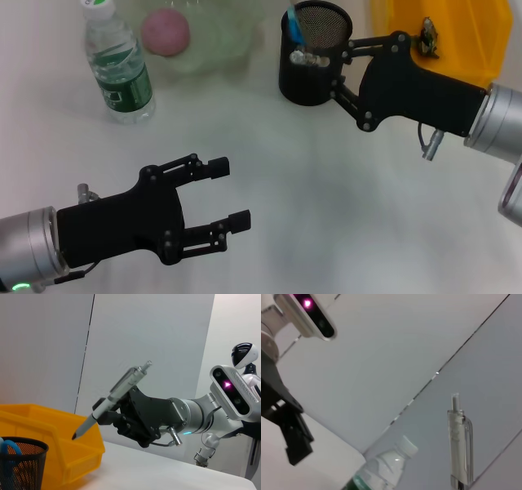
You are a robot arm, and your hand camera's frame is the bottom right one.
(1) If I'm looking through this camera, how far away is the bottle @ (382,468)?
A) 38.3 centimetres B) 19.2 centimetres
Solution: A
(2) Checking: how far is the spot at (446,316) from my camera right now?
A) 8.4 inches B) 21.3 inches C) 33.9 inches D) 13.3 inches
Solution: C
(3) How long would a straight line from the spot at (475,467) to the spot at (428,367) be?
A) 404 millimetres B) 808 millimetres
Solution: A
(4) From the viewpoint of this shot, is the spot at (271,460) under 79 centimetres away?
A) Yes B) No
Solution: A
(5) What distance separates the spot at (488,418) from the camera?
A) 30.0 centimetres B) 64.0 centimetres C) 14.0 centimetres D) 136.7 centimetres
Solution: B
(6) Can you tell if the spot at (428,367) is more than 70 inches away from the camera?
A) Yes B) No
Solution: B
